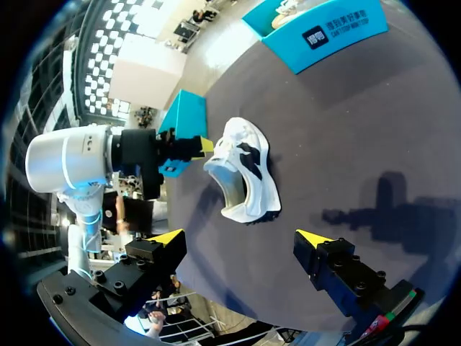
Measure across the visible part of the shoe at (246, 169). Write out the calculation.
Actual size ≈ 12.7 cm
Opposite edges: (212, 177), (266, 166)
Apparent size = √((266 - 212)² + (177 - 166)²) = 55 px
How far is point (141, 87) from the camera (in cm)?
412.6
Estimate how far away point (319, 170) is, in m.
0.269
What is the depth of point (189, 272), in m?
0.641
